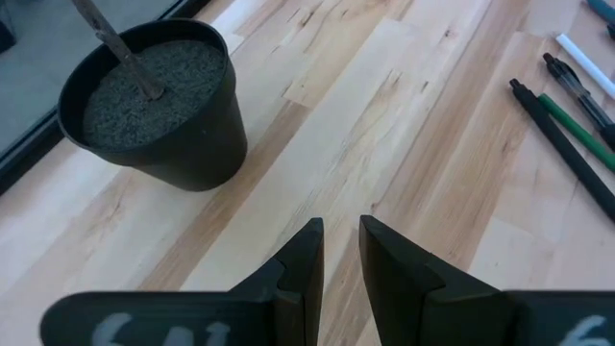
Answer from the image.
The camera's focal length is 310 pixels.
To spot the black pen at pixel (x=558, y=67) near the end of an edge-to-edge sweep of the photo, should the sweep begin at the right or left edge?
left
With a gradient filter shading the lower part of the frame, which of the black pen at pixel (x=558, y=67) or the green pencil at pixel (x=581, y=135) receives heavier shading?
the green pencil
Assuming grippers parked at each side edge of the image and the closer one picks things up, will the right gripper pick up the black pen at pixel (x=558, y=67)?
yes
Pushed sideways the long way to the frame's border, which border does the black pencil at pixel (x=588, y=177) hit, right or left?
left
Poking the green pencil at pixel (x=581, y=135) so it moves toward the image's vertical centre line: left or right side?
right
